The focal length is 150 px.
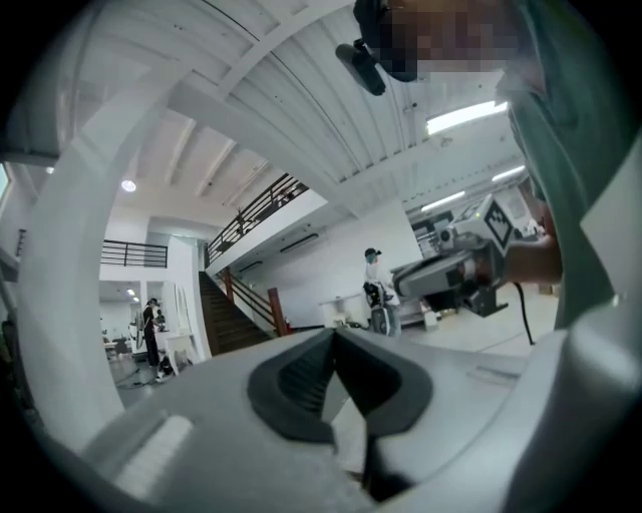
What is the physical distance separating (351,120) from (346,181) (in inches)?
43.13

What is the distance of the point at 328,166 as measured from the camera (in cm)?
204.4

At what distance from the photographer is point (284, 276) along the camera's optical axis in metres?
4.419

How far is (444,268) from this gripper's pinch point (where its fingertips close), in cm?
15.2

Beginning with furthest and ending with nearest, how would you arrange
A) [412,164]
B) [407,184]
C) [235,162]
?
[235,162]
[407,184]
[412,164]

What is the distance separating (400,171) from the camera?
2.494 metres

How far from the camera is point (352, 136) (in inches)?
62.77

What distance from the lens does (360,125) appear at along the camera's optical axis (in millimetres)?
1449

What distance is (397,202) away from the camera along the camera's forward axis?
3.337 m

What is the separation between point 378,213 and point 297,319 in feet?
11.688

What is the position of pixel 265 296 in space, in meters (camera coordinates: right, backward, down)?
(-1.971, -4.661, 1.331)

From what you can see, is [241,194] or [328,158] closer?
[328,158]

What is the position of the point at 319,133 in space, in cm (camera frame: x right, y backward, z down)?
(-7.2, -146.5, -140.6)

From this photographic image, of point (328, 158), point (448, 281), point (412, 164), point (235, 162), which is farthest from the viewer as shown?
point (235, 162)

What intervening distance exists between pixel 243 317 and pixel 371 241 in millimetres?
3534

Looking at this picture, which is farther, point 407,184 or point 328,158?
point 407,184

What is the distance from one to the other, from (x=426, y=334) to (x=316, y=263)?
2.972 meters

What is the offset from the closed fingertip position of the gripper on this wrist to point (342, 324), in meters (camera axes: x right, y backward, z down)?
(0.355, -2.976, 1.432)

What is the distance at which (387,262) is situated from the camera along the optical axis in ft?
10.769

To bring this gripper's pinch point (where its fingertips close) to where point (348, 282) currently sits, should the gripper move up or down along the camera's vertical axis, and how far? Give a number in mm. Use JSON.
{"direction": "down", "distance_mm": 590}

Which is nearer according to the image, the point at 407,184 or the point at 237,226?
the point at 407,184

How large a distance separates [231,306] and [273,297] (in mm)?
1491

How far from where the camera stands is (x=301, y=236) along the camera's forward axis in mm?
4195

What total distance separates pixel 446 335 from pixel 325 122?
335.5cm

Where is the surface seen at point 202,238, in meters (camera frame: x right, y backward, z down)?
(-5.474, -5.603, -0.735)

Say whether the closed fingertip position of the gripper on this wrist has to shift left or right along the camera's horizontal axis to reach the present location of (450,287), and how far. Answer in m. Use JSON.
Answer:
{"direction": "right", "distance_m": 0.147}

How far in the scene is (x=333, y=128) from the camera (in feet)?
4.709
